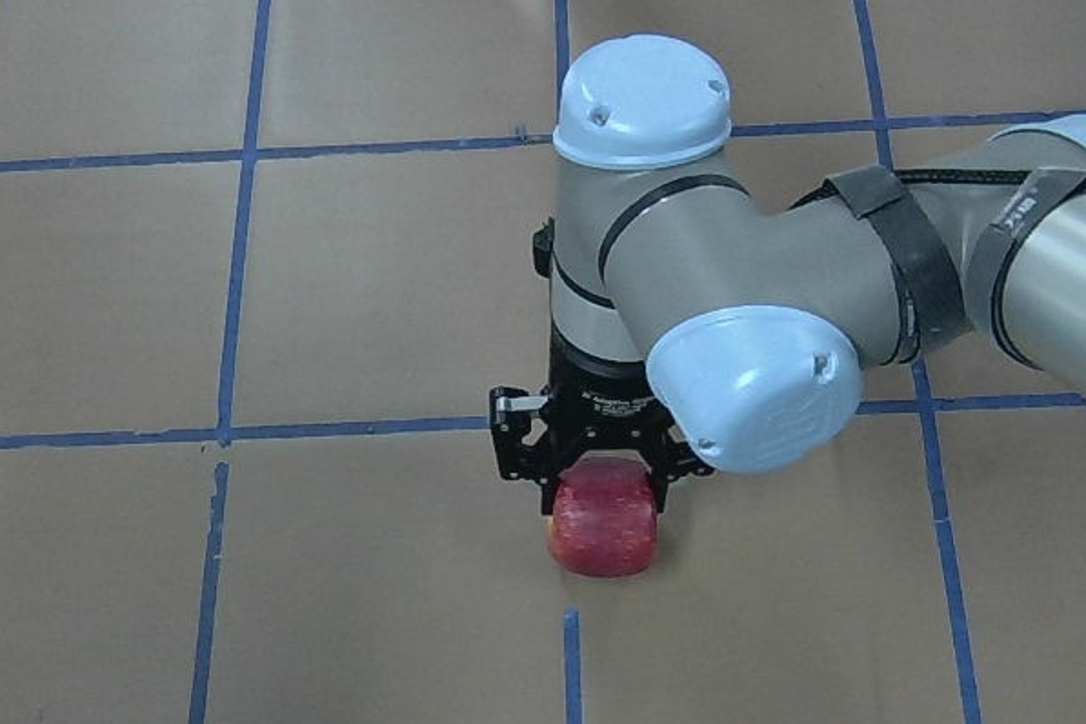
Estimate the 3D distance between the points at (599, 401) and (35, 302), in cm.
49.6
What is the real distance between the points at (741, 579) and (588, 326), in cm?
26.9
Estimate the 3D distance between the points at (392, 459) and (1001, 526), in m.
0.409
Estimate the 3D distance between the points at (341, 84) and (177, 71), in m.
0.139
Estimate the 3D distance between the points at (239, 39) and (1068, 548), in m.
0.745
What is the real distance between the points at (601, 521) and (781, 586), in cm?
13.7
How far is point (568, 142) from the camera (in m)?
0.560
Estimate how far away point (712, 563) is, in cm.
83.4
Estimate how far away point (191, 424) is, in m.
0.899
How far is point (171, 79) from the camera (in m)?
1.031
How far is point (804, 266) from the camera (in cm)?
50.4
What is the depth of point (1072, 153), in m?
0.518
